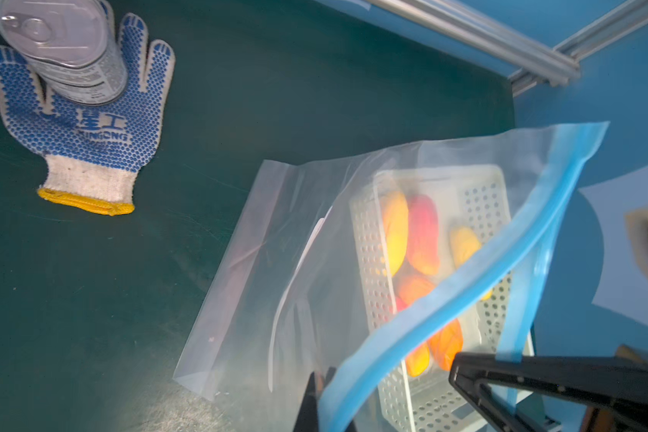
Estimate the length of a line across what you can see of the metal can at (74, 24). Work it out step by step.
Real size ~ 7.5 cm
Opposite edges: (31, 66), (99, 1)
Size in the image = sqrt((99 - 31)**2 + (66 - 1)**2) = 94 px
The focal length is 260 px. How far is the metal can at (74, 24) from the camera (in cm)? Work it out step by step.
Depth = focal length * real size / size in the image = 260 * 7.5 / 94 = 20.7 cm
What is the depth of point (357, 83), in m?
0.403
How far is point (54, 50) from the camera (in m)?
0.211
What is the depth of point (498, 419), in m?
0.135
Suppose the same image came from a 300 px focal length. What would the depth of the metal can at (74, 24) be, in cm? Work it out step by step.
Depth = focal length * real size / size in the image = 300 * 7.5 / 94 = 23.9 cm
